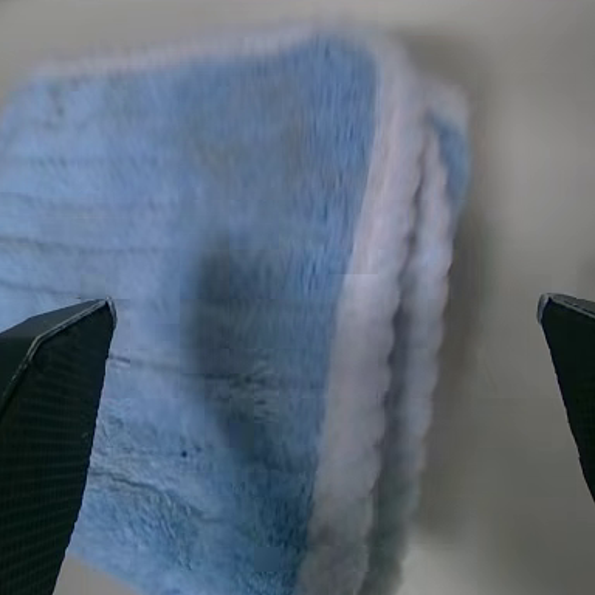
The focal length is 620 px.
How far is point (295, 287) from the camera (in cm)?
11.1
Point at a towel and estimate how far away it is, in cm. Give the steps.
Position in the image: (219, 338)
Endpoints: (100, 567), (359, 28)
Apparent size = √((359 − 100)² + (567 − 28)²) = 598 px
Actual size ≈ 11.8 cm
Depth = focal length × actual size ÷ apparent size = 620 × 11.8 ÷ 598 = 12.2 cm
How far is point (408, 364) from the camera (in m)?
0.108
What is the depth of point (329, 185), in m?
0.117
